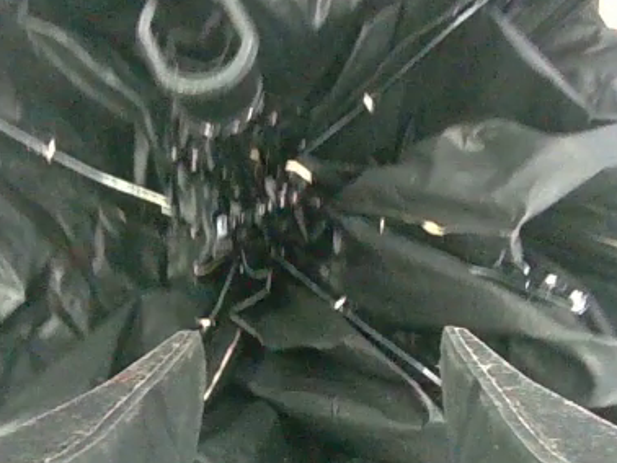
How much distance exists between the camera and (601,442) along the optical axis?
78 millimetres

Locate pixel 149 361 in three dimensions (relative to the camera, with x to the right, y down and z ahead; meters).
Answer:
(-0.030, 0.025, 0.123)

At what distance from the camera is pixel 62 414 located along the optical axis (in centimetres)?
9.6

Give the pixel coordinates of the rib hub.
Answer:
(237,191)

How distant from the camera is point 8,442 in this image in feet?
0.28

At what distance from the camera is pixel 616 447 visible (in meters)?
0.08

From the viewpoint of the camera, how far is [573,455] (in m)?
0.07

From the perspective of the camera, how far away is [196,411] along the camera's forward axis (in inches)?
5.48

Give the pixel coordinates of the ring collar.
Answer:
(199, 44)

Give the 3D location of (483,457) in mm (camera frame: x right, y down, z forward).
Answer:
(28, 36, 100)

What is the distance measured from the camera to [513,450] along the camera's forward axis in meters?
0.08

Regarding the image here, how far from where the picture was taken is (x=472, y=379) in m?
0.11
